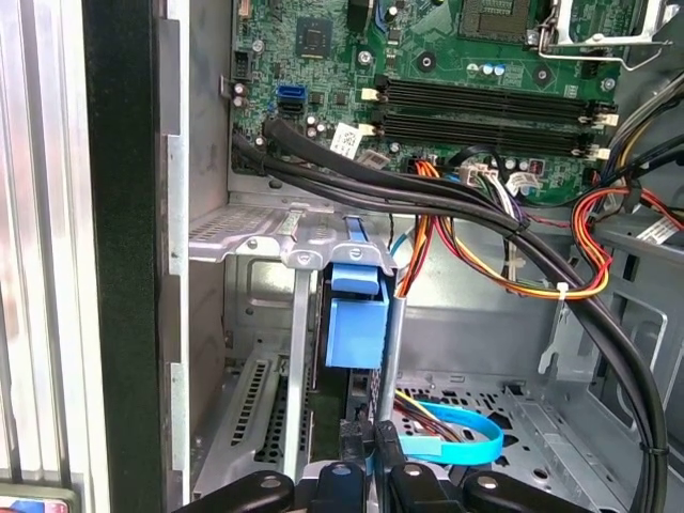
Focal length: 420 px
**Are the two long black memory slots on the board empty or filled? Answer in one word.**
Empty

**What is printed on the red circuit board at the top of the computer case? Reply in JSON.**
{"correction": "The circuit board at the top is green, not red."}

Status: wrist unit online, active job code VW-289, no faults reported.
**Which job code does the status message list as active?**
The active job code is VW-289.

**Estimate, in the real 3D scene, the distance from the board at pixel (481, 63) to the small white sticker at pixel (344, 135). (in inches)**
4.7 inches

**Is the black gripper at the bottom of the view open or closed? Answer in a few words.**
It looks closed.

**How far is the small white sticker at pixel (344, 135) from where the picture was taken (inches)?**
8.3 inches

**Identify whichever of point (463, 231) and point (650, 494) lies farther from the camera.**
point (463, 231)

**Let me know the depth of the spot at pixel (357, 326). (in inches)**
6.2 inches

